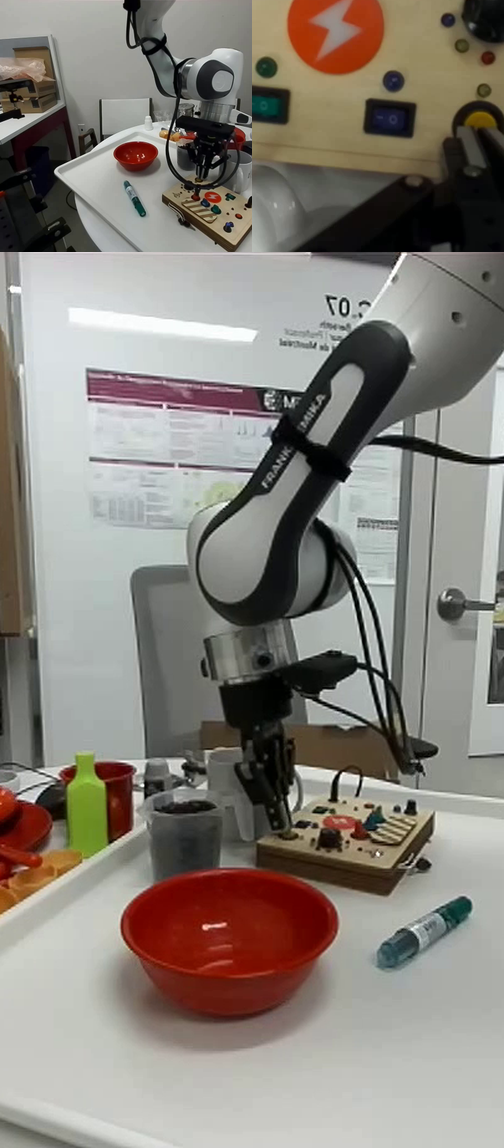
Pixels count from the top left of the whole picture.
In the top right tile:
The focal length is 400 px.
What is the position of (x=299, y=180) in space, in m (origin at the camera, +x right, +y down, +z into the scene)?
(-0.039, 0.027, 0.206)

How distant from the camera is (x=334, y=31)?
6.44 inches

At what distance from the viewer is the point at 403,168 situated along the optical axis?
0.566 feet

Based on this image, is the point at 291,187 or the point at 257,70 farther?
the point at 291,187

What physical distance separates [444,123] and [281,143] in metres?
0.070

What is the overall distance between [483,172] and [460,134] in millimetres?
33

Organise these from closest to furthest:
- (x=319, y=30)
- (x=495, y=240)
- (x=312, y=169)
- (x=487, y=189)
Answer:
1. (x=495, y=240)
2. (x=487, y=189)
3. (x=319, y=30)
4. (x=312, y=169)

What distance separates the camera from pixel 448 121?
6.58 inches

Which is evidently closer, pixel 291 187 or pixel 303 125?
pixel 303 125

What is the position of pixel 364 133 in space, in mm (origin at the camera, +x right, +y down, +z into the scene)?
(-5, 3, 171)

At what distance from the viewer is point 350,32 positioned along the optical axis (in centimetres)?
16.3

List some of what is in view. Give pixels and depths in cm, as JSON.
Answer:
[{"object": "round yellow button", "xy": [480, 119], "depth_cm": 16.5}]

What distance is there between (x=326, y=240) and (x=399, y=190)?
0.093 ft

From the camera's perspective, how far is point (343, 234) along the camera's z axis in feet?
0.325

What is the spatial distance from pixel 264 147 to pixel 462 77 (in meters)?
0.089

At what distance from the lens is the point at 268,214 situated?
0.209 m

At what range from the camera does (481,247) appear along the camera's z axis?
0.088 meters

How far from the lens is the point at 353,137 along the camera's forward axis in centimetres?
17.2
